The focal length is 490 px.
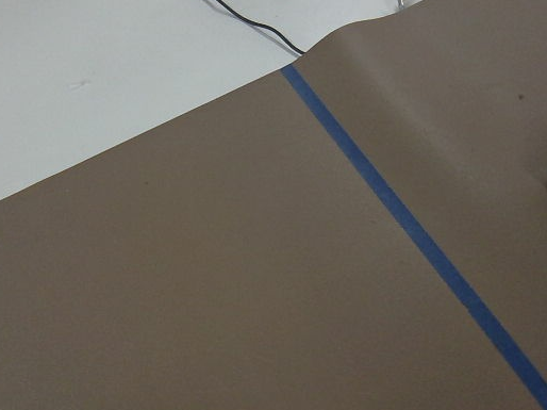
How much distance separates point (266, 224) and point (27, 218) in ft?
0.533

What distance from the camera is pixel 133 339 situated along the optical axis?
0.287 meters

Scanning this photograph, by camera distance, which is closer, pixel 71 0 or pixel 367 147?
pixel 367 147

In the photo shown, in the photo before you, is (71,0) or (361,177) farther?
(71,0)

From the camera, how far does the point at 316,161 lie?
329mm

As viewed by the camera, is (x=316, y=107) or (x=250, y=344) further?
(x=316, y=107)

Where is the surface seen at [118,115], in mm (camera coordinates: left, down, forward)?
(158, -92, 507)

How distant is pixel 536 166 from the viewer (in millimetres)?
310

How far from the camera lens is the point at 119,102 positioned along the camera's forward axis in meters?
0.515

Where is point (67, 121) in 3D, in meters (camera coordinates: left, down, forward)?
(0.211, -0.085, 0.509)

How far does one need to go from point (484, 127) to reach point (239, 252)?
18.2cm

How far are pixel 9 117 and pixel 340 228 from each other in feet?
1.312

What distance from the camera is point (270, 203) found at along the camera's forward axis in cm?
31.8

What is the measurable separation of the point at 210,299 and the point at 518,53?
27.8 centimetres

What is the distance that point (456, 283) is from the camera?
279 millimetres

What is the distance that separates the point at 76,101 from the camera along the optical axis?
522 mm

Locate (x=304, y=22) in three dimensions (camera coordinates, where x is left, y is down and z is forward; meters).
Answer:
(-0.035, -0.203, 0.549)

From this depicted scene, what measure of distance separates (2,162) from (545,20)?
0.498m

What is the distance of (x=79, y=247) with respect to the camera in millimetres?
319

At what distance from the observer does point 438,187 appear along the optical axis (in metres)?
0.309

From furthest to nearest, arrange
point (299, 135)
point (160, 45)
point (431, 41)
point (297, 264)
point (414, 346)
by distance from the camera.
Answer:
point (160, 45), point (431, 41), point (299, 135), point (297, 264), point (414, 346)

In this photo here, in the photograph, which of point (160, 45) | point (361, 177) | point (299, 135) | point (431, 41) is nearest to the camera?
point (361, 177)

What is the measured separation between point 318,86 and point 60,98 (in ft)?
1.020
